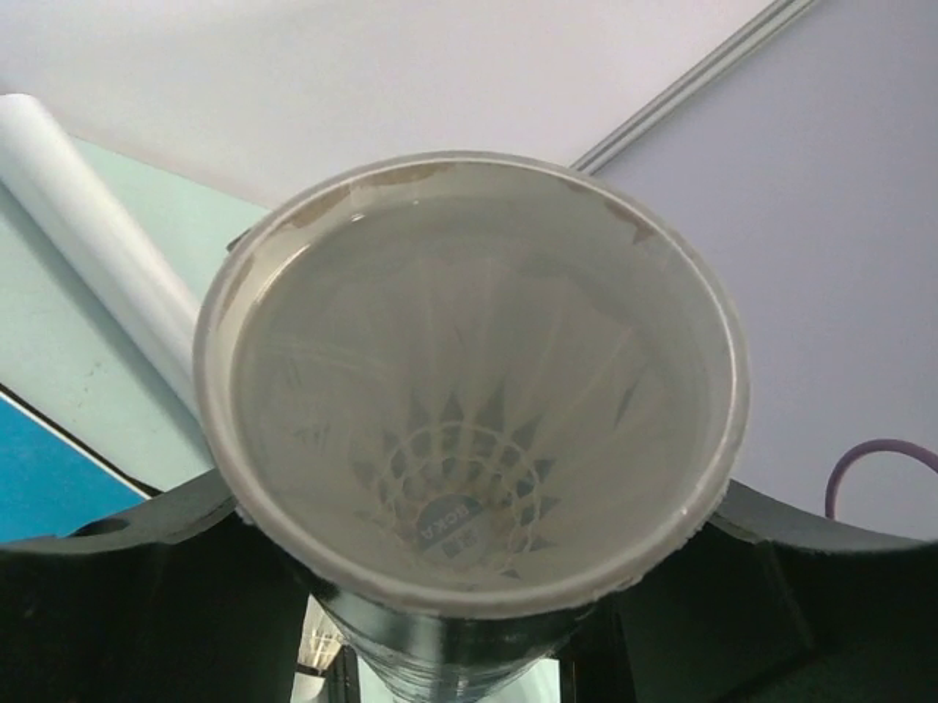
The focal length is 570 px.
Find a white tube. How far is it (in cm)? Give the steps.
Pixel: (44, 172)
Edge pixels: (78, 273), (138, 224)
Span in pixels = sqrt((138 - 78)^2 + (273 - 224)^2) = 77 px
Physical span: about 6.3 cm
Depth = focal length * physical span / span in pixels = 570 * 6.3 / 77 = 46.6 cm
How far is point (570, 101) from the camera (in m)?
0.83
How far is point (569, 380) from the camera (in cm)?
10.9
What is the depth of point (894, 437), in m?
0.72
